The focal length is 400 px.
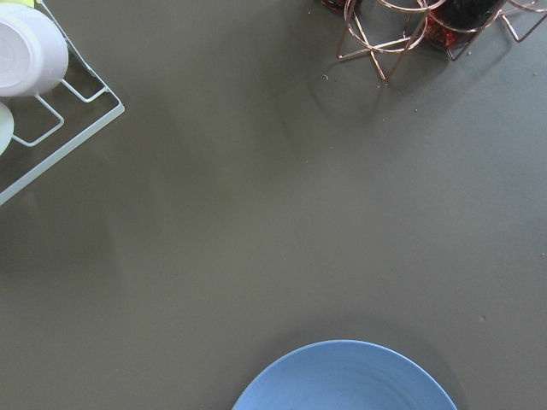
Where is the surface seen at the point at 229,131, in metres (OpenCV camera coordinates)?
(-0.048, -0.082, 0.430)

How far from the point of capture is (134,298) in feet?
1.252

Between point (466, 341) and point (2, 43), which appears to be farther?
point (466, 341)

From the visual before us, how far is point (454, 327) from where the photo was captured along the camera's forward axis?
0.390 metres

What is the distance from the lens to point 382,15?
477 millimetres

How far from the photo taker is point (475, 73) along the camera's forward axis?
0.463 meters

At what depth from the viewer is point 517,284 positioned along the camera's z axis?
0.404 metres

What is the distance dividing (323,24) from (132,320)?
1.272ft

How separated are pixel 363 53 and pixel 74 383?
455mm

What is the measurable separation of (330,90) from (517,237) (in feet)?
0.831

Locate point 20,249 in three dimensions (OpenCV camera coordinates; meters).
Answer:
(-0.248, 0.042, 0.387)

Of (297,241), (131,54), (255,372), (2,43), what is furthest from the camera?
(131,54)

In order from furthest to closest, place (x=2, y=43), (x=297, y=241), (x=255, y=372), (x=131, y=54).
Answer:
(x=131, y=54)
(x=297, y=241)
(x=255, y=372)
(x=2, y=43)

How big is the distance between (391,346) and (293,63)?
0.320 m

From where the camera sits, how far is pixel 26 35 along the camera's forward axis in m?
0.302

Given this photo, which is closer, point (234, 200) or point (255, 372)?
point (255, 372)

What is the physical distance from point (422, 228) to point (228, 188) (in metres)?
0.206

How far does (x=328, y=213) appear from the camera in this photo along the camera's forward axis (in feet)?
1.353

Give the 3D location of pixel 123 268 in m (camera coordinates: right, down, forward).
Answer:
(-0.147, 0.060, 0.388)

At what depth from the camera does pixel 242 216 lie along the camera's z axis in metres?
0.407

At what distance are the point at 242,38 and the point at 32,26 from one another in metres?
0.221

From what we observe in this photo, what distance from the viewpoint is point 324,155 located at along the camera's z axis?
0.428 m

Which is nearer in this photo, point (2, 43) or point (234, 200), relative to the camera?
point (2, 43)
